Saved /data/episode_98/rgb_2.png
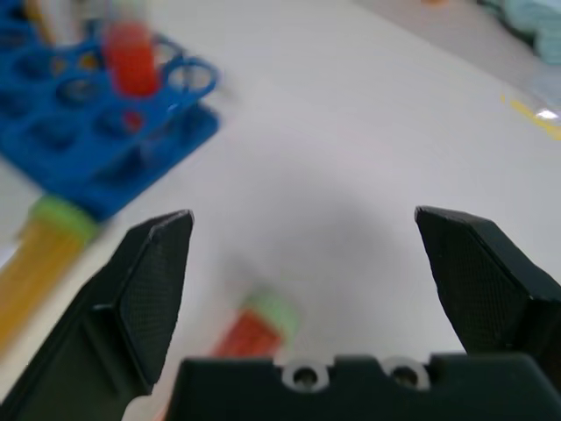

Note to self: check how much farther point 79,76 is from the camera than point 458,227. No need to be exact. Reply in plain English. About 14 centimetres further away.
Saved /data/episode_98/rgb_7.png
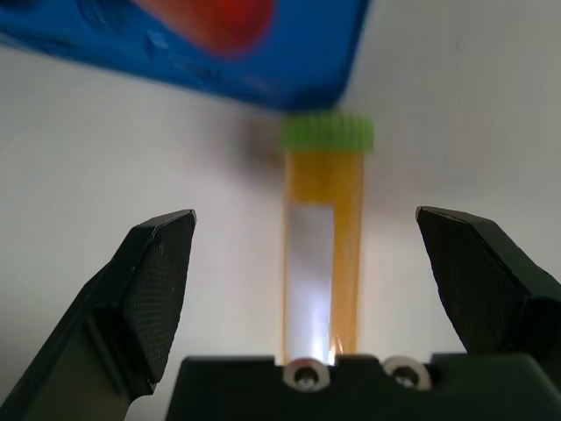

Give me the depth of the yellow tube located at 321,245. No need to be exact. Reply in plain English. The depth is 13 centimetres.
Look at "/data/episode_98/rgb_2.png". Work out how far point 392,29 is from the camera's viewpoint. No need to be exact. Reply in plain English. 43 centimetres or so.
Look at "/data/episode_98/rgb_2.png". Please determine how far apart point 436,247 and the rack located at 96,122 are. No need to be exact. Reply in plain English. That's roughly 19 centimetres.
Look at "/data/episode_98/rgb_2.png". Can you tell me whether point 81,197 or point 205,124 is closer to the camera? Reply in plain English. point 81,197
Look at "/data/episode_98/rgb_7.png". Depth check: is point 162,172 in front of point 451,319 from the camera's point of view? No
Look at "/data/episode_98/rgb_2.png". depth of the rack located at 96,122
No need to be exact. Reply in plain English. Around 20 centimetres.
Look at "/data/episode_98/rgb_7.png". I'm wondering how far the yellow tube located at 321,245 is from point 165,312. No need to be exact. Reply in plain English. The distance is about 6 centimetres.
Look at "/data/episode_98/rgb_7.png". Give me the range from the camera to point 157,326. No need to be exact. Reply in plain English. Somewhere near 7 centimetres.
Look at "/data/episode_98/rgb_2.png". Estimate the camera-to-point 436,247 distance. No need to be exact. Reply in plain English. 9 centimetres.
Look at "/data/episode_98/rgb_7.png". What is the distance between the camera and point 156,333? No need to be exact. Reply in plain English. Estimated at 7 centimetres.
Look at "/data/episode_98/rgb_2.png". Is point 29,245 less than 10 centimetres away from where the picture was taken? No
